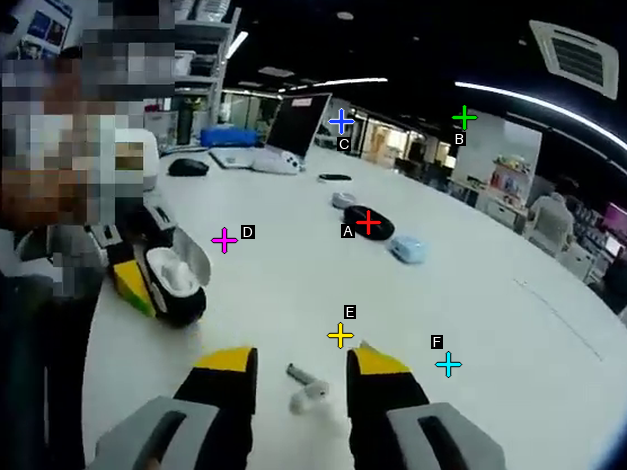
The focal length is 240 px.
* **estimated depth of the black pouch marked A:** 14 inches
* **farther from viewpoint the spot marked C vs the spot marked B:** the spot marked C
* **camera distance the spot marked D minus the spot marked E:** 4 inches
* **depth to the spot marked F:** 6 inches
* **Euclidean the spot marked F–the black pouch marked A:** 9 inches
